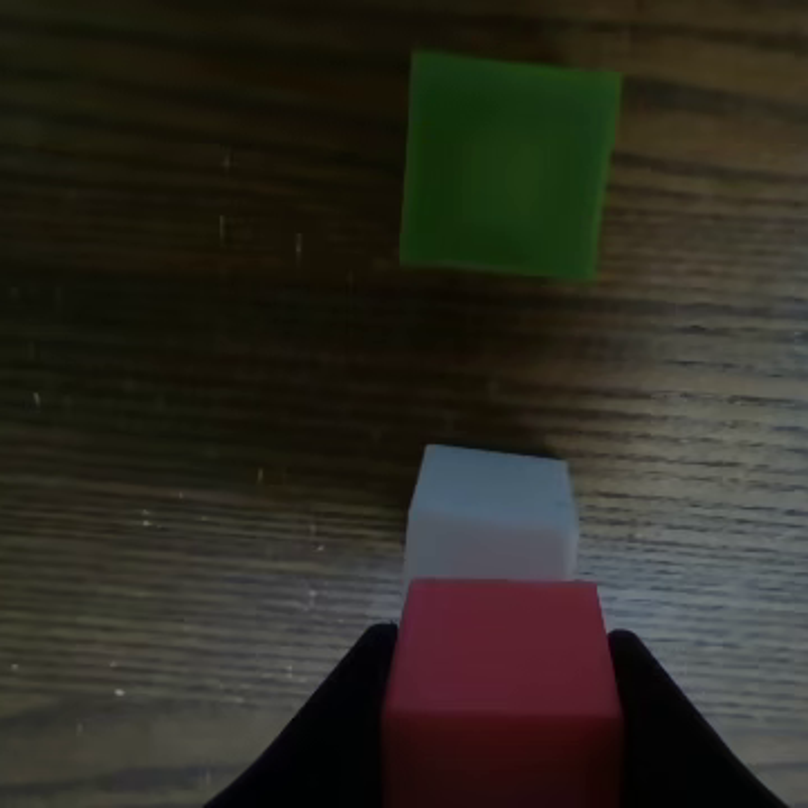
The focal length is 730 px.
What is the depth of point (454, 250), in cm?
9.5
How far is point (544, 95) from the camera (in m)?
0.089
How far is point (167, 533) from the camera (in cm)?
13.9
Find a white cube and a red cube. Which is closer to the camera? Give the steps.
White cube: pixel (490, 517), depth ≈ 11.0 cm
Red cube: pixel (497, 701), depth ≈ 7.7 cm
Compare the depths: 7.7 < 11.0
Answer: red cube
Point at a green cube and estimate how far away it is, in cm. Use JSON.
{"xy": [508, 164], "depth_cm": 9.2}
